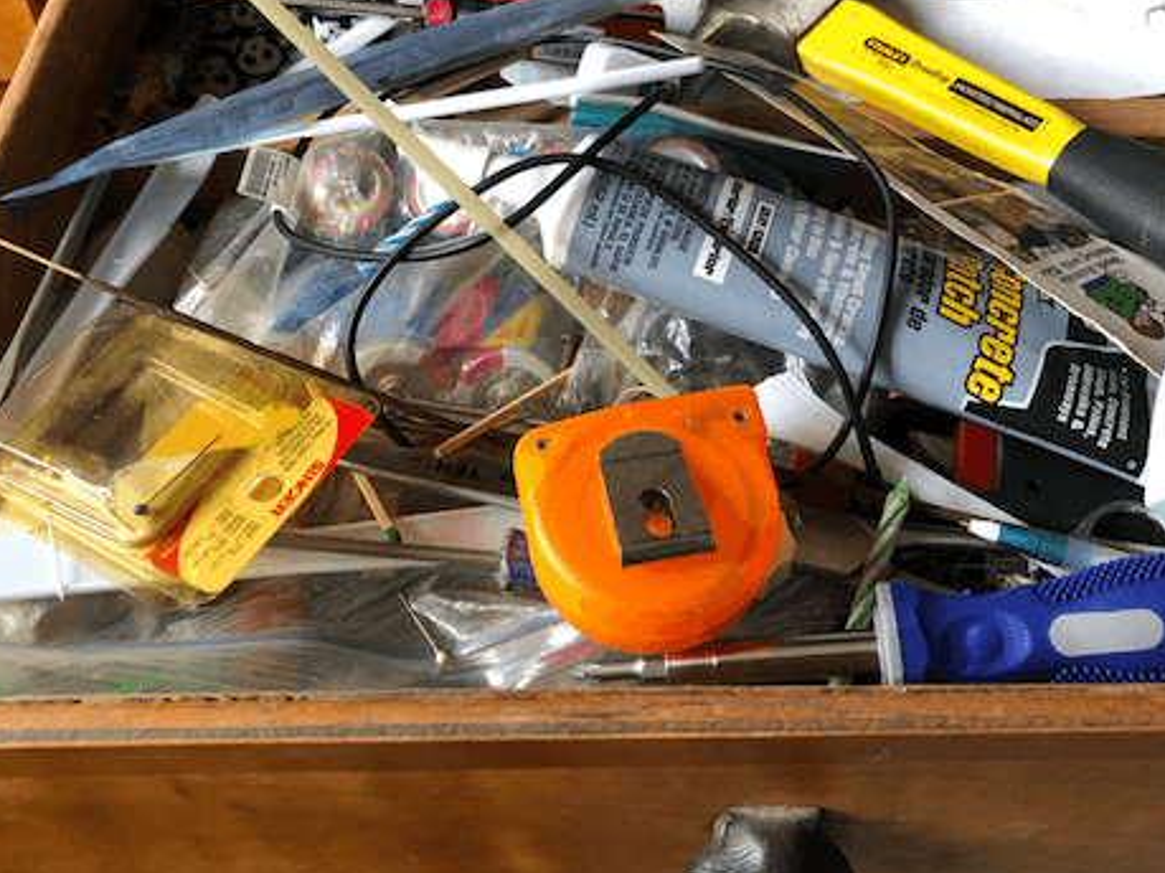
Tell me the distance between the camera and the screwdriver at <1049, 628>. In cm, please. 41.0 centimeters.
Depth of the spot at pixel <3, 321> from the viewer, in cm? 49.3 centimeters.
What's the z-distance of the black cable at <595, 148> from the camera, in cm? 49.1 centimeters.
